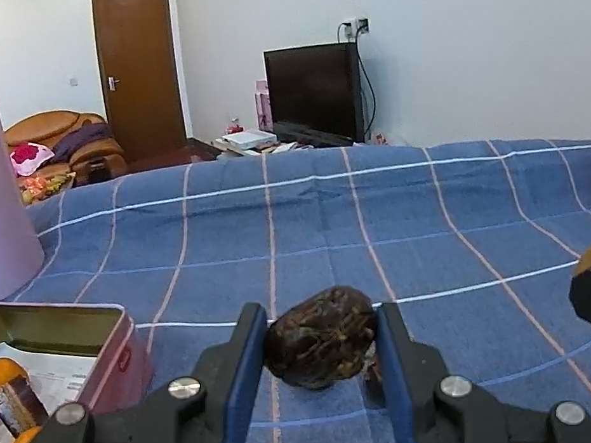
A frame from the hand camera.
the dark wrinkled fruit located at column 318, row 344 width (cm):
3.5
the dark wrinkled fruit located at column 318, row 344 camera distance (cm):
10.1
